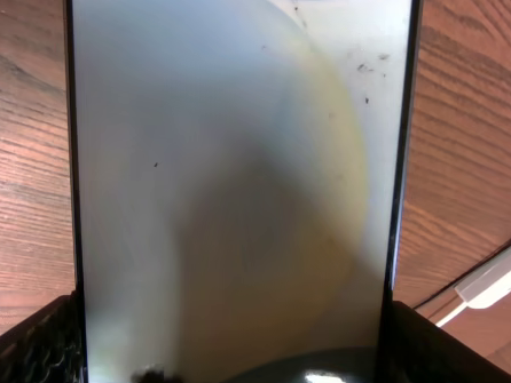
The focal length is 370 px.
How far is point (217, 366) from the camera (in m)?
0.09
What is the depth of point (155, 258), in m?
0.08
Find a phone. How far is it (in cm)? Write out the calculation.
Position in the image: (241, 76)
Edges: (72, 184), (402, 184)
Span in pixels = 402 - 72 = 330 px
Physical span ≈ 7.1 cm
Distance from the camera = focal length · physical span / span in pixels = 370 · 7.1 / 330 = 8.0 cm
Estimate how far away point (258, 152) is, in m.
0.08
